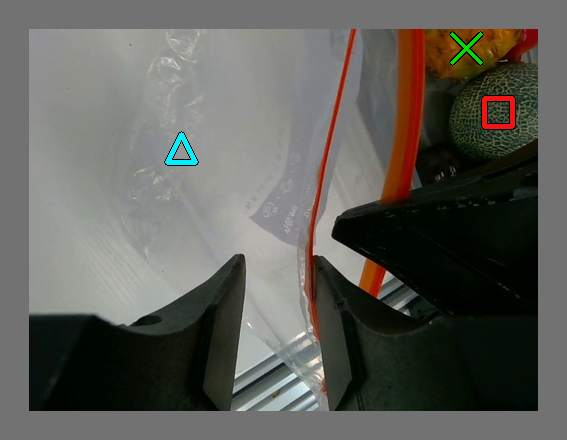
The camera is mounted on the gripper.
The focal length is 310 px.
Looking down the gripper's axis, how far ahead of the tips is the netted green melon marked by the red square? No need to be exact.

about 221 mm

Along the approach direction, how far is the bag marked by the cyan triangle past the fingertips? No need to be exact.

about 191 mm

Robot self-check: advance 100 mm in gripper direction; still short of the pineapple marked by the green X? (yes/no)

yes

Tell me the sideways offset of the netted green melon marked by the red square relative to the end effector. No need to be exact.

229 mm to the right

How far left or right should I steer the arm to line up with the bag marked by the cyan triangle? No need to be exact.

109 mm to the left

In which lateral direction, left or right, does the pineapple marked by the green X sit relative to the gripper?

right

